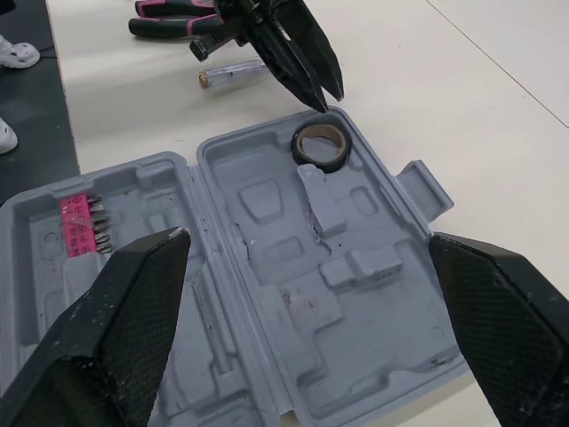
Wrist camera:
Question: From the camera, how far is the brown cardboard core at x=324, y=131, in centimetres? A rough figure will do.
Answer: 27 centimetres

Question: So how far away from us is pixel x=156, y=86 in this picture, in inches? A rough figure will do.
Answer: 12 inches

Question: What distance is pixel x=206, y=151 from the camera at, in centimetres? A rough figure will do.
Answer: 25 centimetres

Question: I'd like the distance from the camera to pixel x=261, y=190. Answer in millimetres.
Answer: 244 millimetres

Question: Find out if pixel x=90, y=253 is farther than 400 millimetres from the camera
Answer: no

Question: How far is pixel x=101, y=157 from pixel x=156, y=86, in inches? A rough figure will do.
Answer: 3 inches

